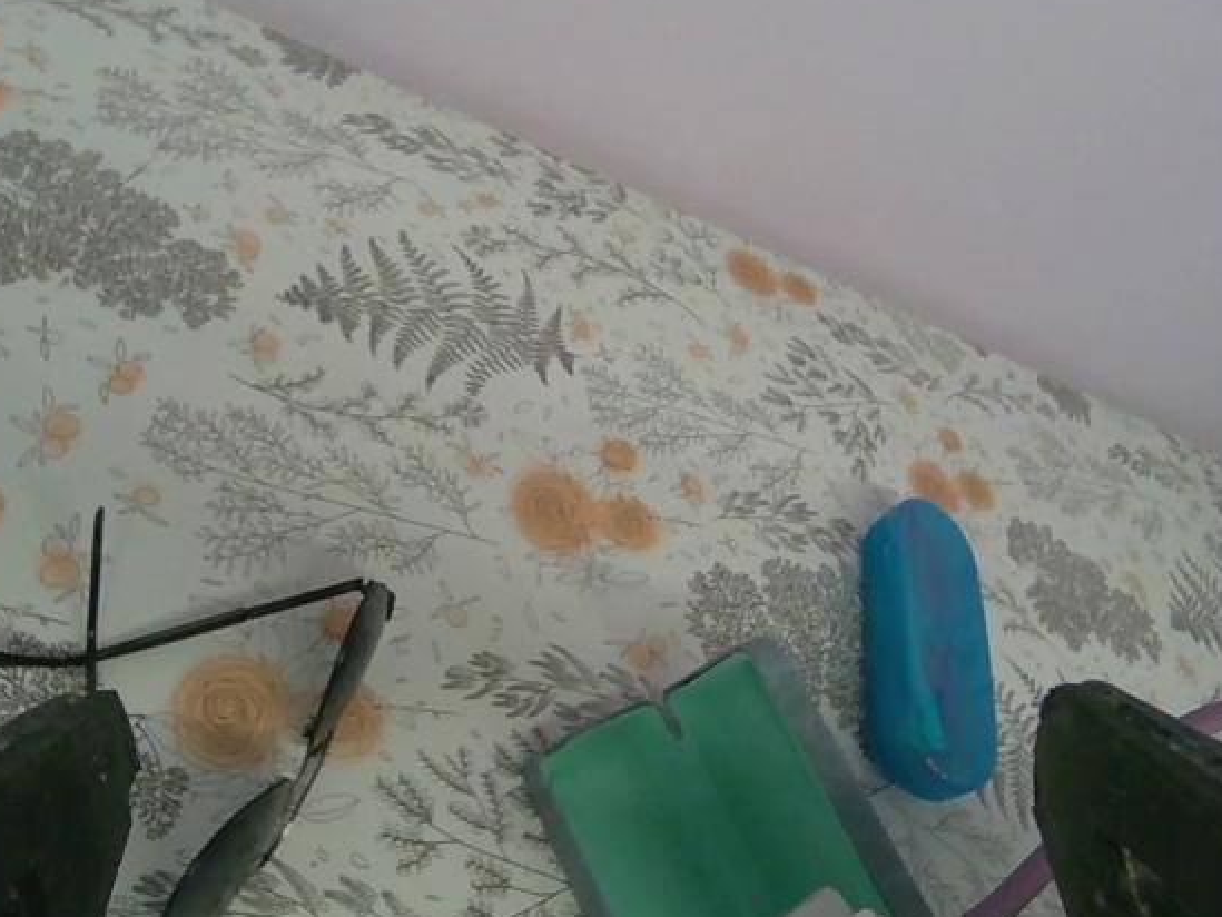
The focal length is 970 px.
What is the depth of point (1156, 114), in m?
0.58
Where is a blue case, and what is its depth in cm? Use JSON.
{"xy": [927, 735], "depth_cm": 43.4}
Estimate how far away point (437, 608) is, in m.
0.40
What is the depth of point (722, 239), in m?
0.65
